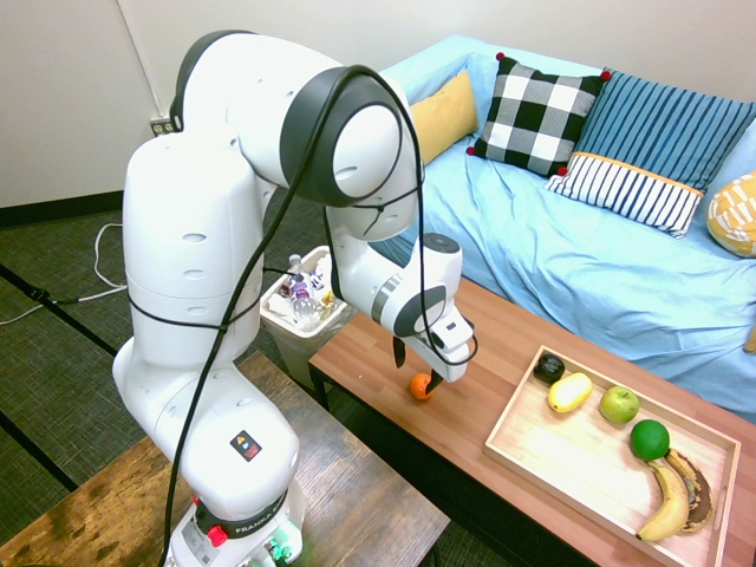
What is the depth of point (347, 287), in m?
0.753
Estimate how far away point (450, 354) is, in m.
0.809
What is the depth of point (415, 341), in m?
0.892
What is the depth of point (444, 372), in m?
0.851
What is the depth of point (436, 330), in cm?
80.6
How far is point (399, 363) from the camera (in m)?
0.984
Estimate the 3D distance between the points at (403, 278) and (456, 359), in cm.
19.7
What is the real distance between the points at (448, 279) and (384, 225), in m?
0.247
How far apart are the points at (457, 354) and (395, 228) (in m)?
0.349
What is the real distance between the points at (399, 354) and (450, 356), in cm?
18.2
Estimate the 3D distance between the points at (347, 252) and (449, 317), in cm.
23.4
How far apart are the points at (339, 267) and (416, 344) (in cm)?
24.4
